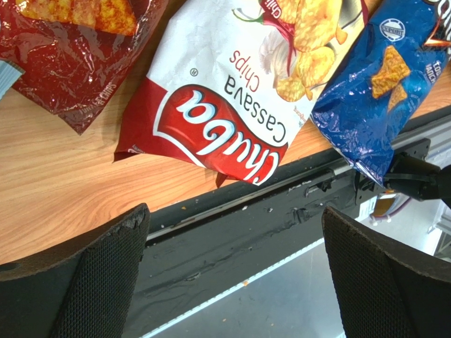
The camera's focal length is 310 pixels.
In this image, the red bag seen at column 70, row 52 sits on the gripper's left.
In this image, the blue bag seen at column 418, row 27 sits on the gripper's right.
Centering the tool tip on the white-and-red bag seen at column 249, row 55 calls for a sideways translation of 0.9 centimeters to the right.
In the gripper's forward direction, the gap from the tips to the white-and-red bag seen at column 249, row 55 measures 13.1 centimeters.
Along the tool axis, the blue bag seen at column 418, row 27 sits beyond the tool tip by 26.8 centimeters.
